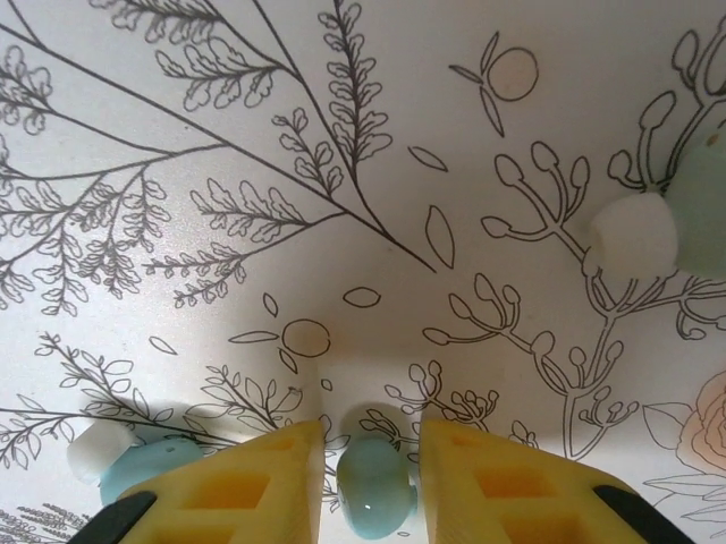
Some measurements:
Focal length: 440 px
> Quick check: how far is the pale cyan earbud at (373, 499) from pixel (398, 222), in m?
0.057 metres
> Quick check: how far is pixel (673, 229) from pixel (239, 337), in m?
0.072 metres
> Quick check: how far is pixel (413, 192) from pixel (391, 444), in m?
0.057 metres
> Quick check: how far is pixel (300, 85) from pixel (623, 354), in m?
0.074 metres
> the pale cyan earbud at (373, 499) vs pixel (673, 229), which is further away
the pale cyan earbud at (373, 499)
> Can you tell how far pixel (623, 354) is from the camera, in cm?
8.2 centimetres
